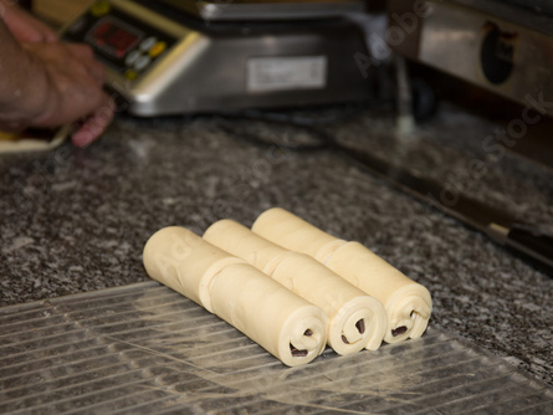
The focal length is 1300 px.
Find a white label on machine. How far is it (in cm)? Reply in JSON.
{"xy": [286, 73], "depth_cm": 133.6}
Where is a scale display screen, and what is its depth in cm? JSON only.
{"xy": [114, 36], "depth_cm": 135.7}
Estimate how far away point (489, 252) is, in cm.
108.6
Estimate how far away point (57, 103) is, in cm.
120.1
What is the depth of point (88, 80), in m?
1.23
